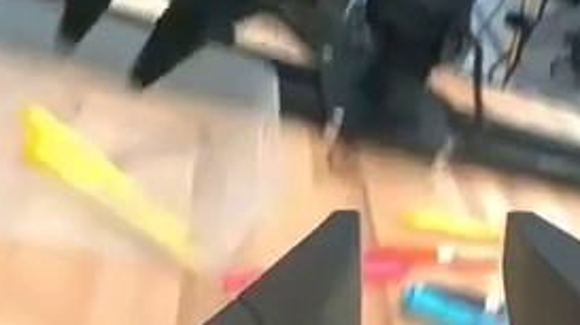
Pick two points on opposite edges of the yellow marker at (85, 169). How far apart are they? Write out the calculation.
Real size ~ 12.8 cm
Edge pixels: (24, 129), (191, 240)
Size in the image = sqrt((191 - 24)**2 + (240 - 129)**2) = 201 px
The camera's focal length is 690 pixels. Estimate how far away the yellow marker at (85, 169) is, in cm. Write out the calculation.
Distance = focal length * real size / size in the image = 690 * 12.8 / 201 = 43.9 cm
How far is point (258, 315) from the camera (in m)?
0.069
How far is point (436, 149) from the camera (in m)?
0.615
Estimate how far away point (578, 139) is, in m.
0.770
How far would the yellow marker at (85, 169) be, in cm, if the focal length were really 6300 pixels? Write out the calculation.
Distance = focal length * real size / size in the image = 6300 * 12.8 / 201 = 401.2 cm
